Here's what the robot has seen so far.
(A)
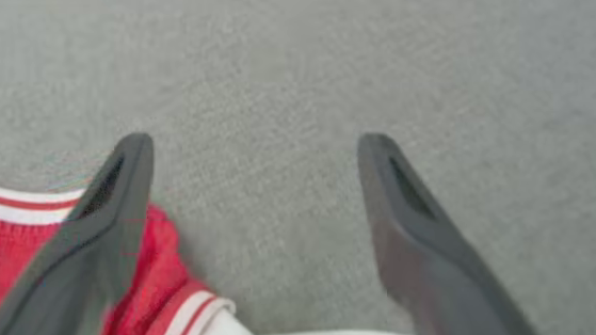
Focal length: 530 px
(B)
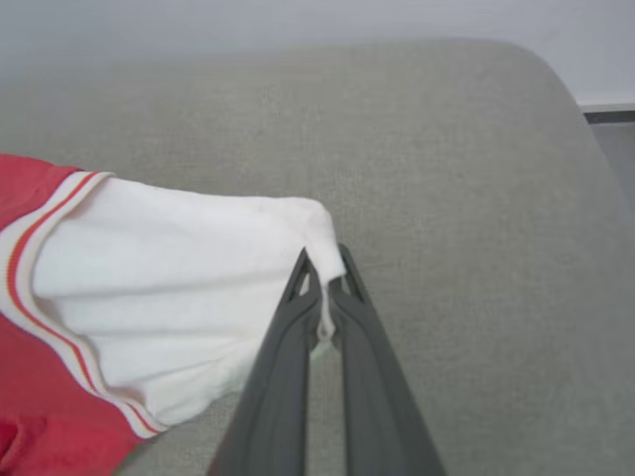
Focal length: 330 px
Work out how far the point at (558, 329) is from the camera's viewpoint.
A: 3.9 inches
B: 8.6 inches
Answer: B
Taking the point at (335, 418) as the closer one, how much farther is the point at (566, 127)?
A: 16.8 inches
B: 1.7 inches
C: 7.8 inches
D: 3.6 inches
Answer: D
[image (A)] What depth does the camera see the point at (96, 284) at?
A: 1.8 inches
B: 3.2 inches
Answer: B
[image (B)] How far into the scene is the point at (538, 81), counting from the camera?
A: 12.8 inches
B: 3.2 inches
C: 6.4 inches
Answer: A
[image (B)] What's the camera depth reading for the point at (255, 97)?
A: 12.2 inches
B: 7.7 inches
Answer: A
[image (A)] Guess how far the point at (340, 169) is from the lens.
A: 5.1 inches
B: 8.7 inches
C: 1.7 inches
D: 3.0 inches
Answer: B
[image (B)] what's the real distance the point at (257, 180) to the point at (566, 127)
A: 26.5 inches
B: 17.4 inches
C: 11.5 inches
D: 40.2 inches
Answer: C
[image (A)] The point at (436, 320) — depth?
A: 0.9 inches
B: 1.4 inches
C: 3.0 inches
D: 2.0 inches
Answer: C
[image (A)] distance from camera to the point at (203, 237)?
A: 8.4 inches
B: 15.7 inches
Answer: A
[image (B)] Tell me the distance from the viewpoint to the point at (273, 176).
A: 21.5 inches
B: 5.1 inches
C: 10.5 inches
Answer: C
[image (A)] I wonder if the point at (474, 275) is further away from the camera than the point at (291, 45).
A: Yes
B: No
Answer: B
